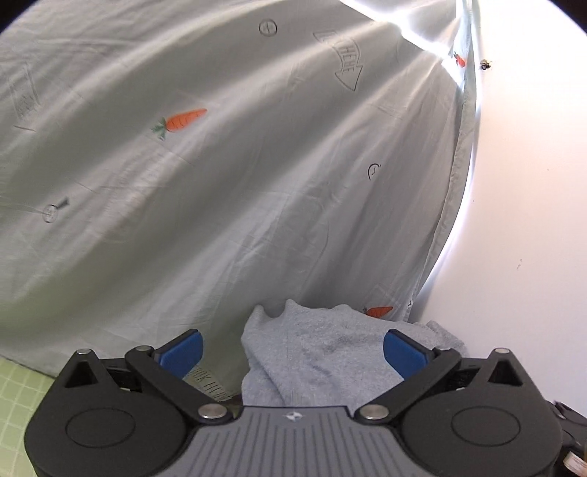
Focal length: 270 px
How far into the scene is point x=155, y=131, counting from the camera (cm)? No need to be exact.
I'd say 29cm.

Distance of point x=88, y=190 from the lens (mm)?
The camera is 285mm from point x=88, y=190.

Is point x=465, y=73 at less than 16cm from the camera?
no

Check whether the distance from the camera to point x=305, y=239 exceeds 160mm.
yes

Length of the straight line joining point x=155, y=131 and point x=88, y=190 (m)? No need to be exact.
roughly 0.12m

